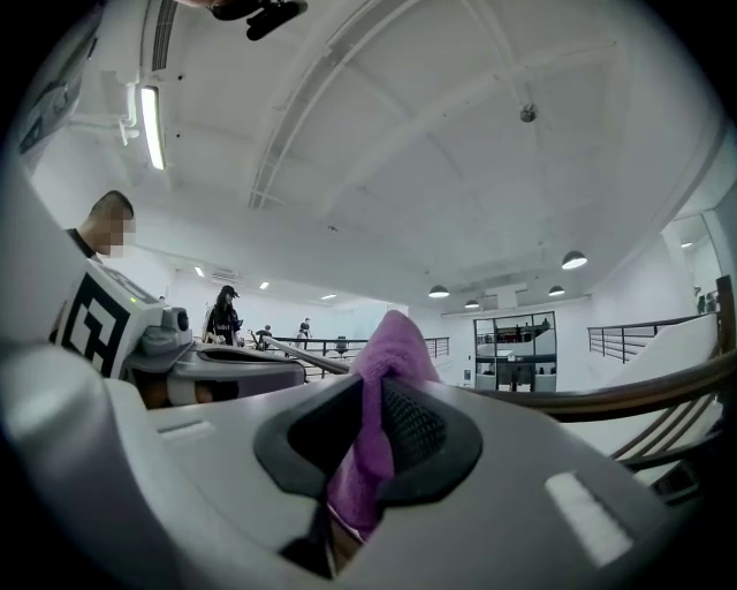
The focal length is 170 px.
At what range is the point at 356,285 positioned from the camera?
432.8 centimetres

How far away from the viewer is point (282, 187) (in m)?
2.544

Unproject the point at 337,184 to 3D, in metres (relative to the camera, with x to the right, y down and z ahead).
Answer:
(-0.602, -1.746, 2.603)

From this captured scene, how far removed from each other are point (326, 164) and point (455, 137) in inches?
73.54

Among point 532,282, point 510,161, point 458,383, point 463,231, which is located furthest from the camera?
point 458,383

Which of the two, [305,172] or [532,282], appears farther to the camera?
[532,282]

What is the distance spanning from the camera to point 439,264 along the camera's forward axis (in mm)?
5305

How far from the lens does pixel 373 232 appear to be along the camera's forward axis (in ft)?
13.325

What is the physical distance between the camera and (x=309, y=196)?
2815 millimetres

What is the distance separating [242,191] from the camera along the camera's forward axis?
2332 millimetres

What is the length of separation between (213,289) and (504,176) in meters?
9.771

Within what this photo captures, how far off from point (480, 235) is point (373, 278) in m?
2.948

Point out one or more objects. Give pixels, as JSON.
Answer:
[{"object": "cloth", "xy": [390, 347]}]

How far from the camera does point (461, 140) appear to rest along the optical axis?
177.2 cm

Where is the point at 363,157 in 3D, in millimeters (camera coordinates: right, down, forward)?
(-154, -1885, 2116)

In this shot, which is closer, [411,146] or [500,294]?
[411,146]

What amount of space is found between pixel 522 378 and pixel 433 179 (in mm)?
7682

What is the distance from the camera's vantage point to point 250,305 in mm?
6665
